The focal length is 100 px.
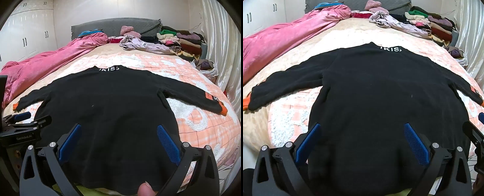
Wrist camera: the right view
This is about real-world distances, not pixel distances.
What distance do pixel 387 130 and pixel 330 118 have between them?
99mm

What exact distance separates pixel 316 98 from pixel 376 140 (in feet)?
0.416

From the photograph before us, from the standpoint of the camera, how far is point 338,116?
169 mm

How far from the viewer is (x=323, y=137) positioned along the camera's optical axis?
0.144 metres

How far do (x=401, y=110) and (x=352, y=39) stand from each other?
441mm

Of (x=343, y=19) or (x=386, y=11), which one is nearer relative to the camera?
(x=343, y=19)

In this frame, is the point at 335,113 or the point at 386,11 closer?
the point at 335,113

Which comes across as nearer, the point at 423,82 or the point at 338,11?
the point at 423,82

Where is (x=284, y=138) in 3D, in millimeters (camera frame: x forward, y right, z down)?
(143, -158, 82)

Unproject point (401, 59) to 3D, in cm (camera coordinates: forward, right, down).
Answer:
(31.0, 13.0, -12.9)

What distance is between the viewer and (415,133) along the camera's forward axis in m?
0.087

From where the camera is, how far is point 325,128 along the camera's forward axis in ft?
0.500

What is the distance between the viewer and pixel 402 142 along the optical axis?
151mm

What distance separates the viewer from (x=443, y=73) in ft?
0.976

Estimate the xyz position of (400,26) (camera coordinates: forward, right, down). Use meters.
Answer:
(0.756, 0.359, -0.688)

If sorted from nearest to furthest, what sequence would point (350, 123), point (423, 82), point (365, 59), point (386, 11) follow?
point (350, 123) < point (423, 82) < point (365, 59) < point (386, 11)

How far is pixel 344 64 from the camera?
0.851ft

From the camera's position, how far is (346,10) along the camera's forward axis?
112.5cm

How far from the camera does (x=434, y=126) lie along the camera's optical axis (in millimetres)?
166

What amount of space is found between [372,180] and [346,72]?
23.3cm

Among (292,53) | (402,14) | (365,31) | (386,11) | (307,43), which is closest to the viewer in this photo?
(292,53)

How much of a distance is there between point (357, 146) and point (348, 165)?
3.5 centimetres

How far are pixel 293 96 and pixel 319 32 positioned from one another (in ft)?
2.148
